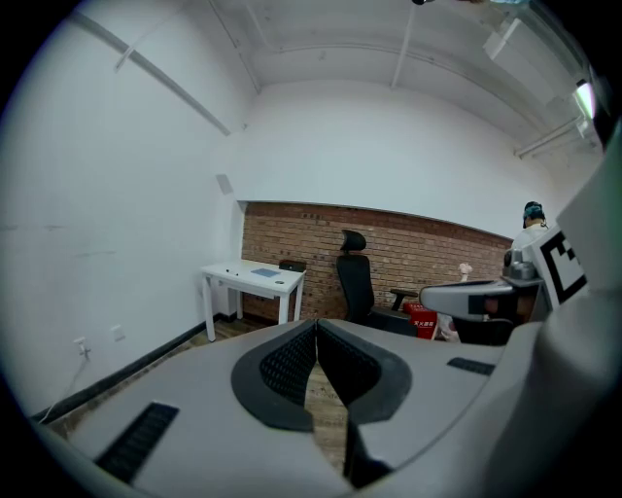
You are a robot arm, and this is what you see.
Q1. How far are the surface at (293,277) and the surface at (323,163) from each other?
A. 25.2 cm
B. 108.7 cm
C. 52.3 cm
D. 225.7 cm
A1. B

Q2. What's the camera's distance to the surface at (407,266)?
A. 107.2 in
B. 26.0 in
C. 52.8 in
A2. C

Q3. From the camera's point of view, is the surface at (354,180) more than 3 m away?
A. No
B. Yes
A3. A

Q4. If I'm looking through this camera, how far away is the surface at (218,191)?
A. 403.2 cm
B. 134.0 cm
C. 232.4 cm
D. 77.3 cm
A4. B

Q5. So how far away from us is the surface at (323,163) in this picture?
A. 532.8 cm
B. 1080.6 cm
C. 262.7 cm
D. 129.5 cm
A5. D

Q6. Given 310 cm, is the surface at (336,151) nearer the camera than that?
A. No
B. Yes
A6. B

